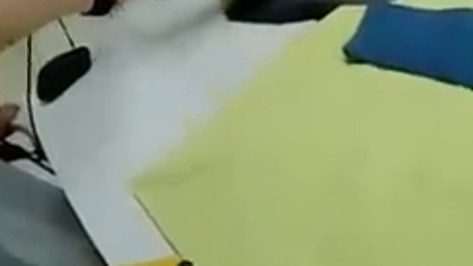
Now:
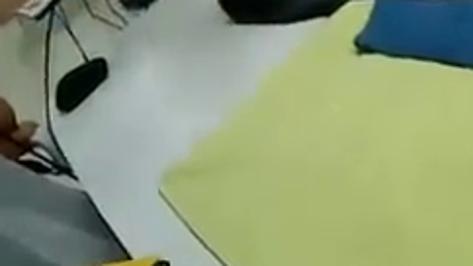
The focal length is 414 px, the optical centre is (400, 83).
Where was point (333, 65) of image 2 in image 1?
[320, 72]
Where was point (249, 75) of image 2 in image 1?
[233, 77]
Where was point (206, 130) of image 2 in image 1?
[186, 133]
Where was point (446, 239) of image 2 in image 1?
out of view
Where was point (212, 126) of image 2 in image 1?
[192, 129]
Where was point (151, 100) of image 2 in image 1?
[132, 96]
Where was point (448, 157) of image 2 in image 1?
[436, 180]
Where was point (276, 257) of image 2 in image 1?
out of view
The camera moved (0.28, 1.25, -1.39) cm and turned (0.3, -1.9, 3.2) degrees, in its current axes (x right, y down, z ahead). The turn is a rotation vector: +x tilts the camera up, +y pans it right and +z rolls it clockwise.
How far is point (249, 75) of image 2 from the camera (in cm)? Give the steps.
In image 1: (233, 77)
Lens distortion: too large to triangulate
Depth ≈ 39.1 cm
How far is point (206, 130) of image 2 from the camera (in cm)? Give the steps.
In image 1: (186, 133)
Lens distortion: too large to triangulate
Depth ≈ 34.4 cm
